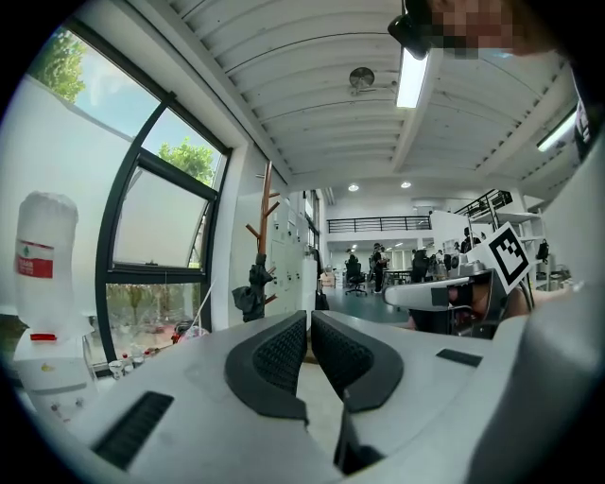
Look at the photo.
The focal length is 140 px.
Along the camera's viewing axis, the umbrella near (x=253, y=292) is 497 mm out.
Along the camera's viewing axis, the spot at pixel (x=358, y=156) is 2031 mm out.
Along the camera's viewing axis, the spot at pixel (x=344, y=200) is 5056 mm out.
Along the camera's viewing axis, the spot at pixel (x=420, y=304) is 124 mm out.
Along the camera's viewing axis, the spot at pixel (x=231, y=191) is 1341 mm out.
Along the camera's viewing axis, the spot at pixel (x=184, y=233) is 1159 mm out.
